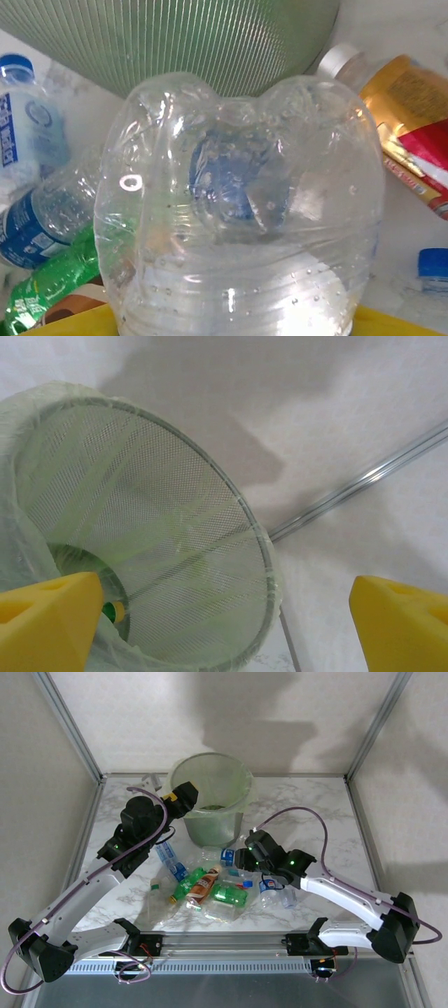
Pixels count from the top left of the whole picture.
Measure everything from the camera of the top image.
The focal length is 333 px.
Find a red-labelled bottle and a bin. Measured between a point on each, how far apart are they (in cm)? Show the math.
Red-labelled bottle: pixel (424, 140), depth ~ 18.1 cm
Bin: pixel (176, 35), depth ~ 16.3 cm
Difference in the image plane ~ 14.2 cm
Depth difference = 18.1 - 16.3 = 1.8 cm
Total distance = sqrt(difference in the image plane**2 + depth difference**2) = sqrt(14.2**2 + 1.8**2) = 14.3 cm
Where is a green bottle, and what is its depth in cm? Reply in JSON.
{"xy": [44, 292], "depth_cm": 24.5}
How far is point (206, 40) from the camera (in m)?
0.174
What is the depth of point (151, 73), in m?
0.192
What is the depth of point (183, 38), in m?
0.168
